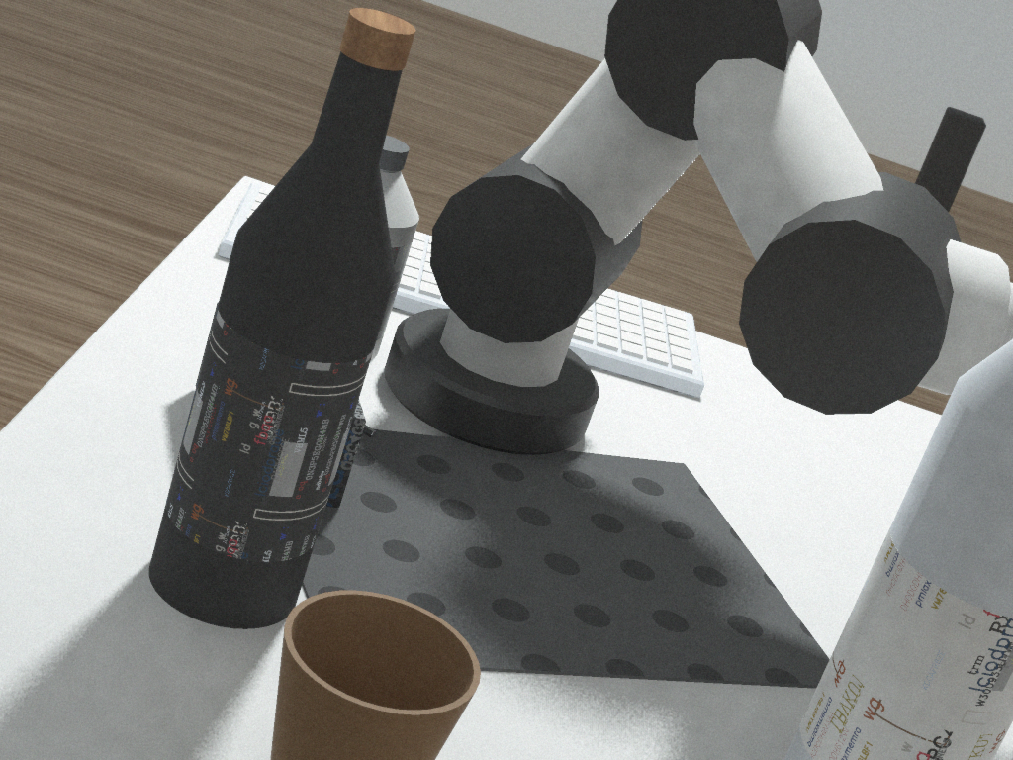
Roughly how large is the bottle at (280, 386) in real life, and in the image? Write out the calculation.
True size ≈ 30.6 cm
Edges: (217, 626), (380, 12)
Apparent size = √((380 - 217)² + (626 - 12)²) = 635 px
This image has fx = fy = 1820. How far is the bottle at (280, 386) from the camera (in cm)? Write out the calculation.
Depth = focal length · true size / apparent size = 1820 · 30.6 / 635 = 87.7 cm
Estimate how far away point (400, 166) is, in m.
1.156
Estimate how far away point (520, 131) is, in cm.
460.8
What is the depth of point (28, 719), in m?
0.782
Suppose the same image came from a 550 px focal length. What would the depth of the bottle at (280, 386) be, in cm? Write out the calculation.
Depth = focal length · true size / apparent size = 550 · 30.6 / 635 = 26.5 cm
